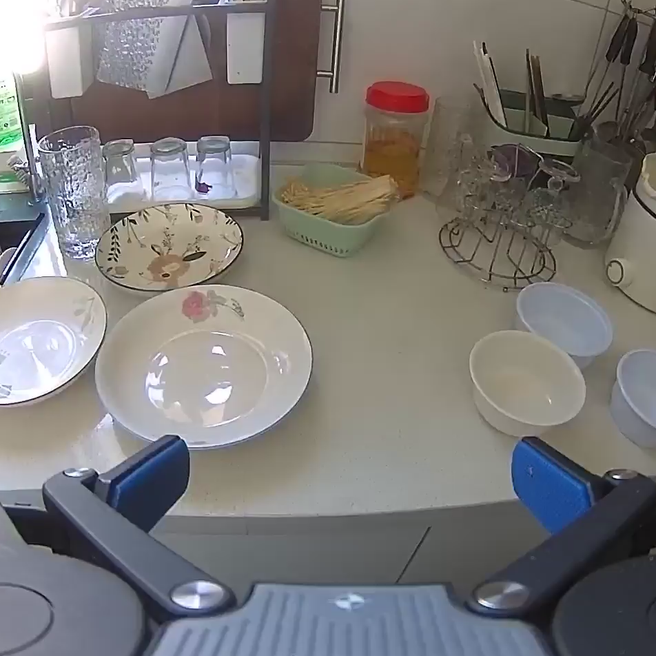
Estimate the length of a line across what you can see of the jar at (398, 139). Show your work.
Real size ≈ 9.0 cm
Edges: (363, 137), (425, 141)
Size in the image = √((425 − 363)² + (141 − 137)²) = 62 px
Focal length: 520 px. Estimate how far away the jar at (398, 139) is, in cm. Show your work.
Depth = focal length × real size / size in the image = 520 × 9.0 / 62 = 75.5 cm
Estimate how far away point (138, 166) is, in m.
0.679
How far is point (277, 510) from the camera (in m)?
0.389
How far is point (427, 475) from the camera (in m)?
0.427
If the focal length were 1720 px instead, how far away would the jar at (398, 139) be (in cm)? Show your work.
Depth = focal length × real size / size in the image = 1720 × 9.0 / 62 = 249.7 cm
